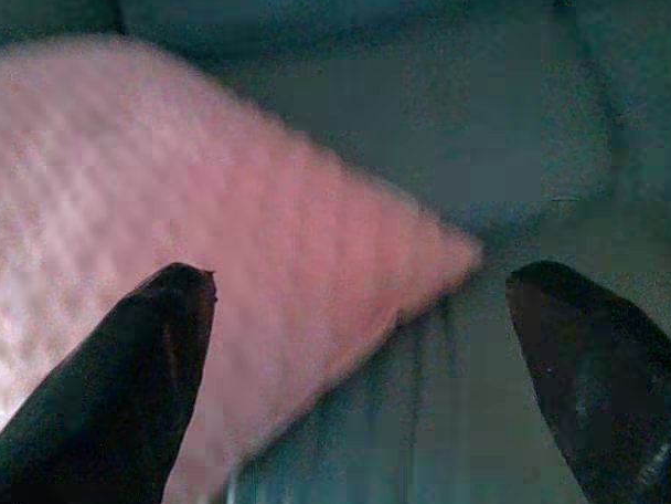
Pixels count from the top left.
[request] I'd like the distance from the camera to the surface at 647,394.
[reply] 2.5 inches.
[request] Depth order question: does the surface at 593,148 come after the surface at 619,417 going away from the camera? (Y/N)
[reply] Y.
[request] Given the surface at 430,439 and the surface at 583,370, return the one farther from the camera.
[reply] The surface at 430,439.
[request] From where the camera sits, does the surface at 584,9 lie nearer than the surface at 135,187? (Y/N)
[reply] N.
